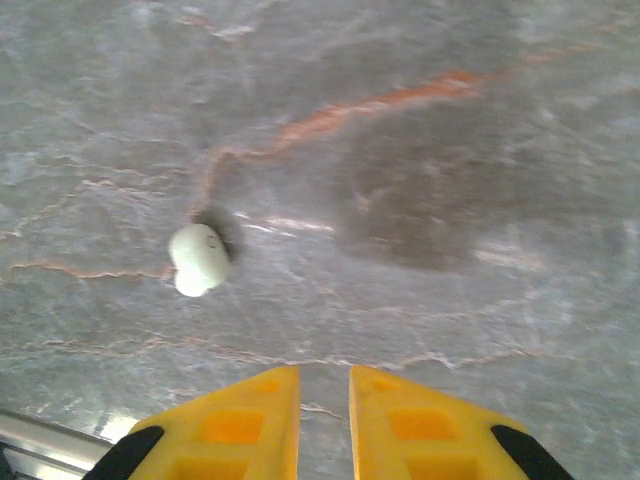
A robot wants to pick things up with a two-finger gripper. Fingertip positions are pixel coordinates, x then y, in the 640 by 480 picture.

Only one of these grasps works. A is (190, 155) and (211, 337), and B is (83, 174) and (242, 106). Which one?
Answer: A

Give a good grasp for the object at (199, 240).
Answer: [[158, 251], [258, 264]]

